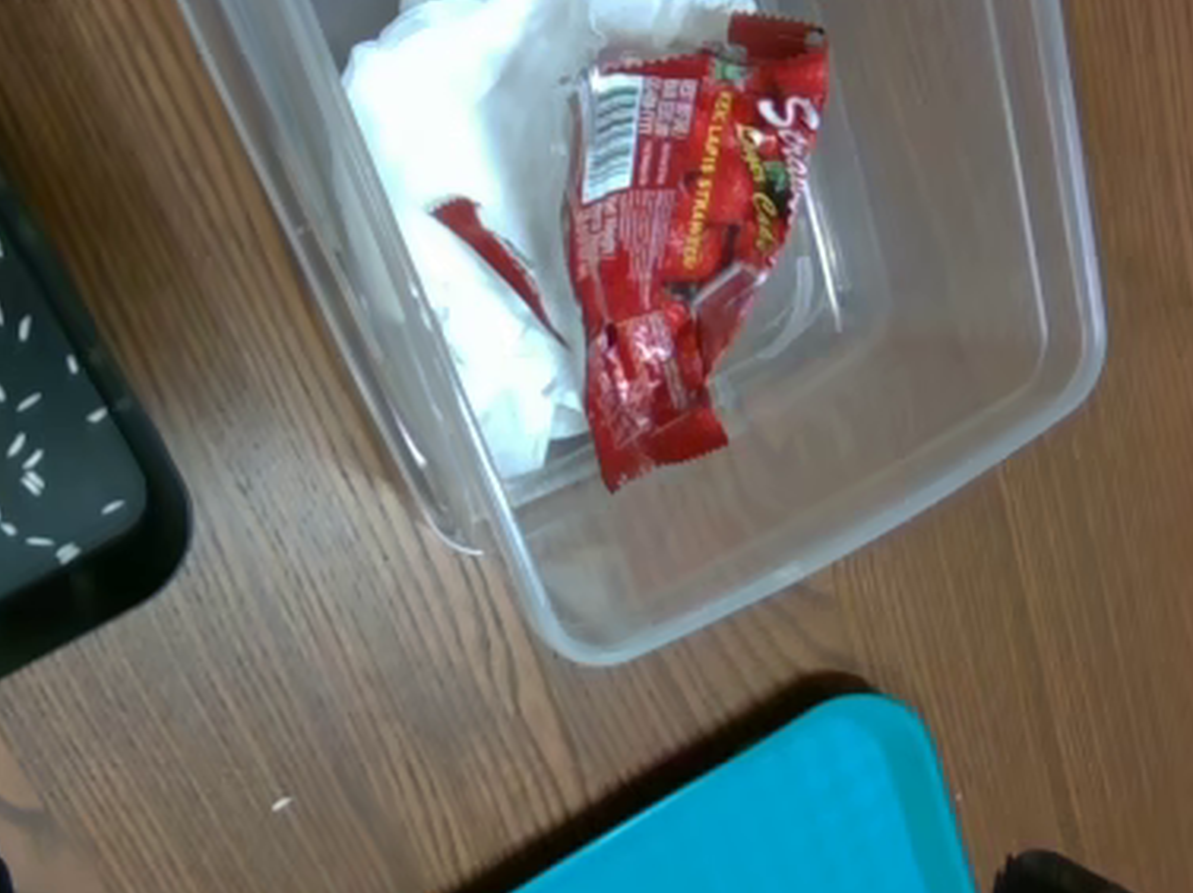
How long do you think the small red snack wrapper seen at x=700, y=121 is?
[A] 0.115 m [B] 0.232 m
A
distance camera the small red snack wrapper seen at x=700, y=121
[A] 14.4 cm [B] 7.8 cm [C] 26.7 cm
C
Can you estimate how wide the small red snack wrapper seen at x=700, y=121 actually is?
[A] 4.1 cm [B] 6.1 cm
B
